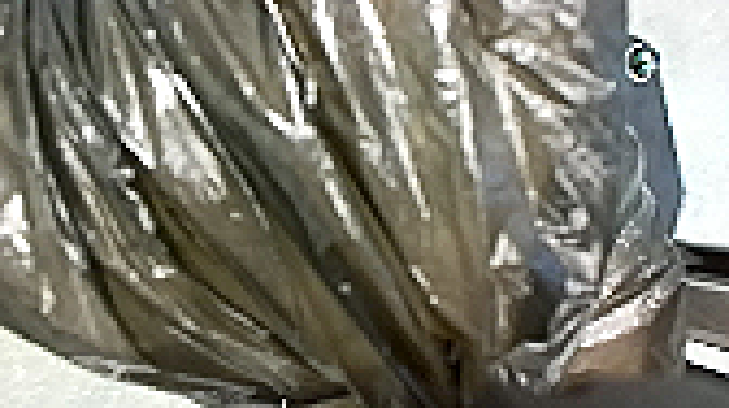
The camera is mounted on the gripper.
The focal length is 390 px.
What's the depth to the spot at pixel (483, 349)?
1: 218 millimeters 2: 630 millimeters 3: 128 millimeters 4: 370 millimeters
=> 3
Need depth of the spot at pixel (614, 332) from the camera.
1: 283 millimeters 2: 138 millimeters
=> 2
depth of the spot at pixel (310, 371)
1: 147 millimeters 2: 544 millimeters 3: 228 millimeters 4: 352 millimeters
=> 1
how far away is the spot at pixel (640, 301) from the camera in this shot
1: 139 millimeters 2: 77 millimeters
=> 1
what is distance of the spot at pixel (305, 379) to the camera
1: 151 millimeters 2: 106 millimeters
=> 1
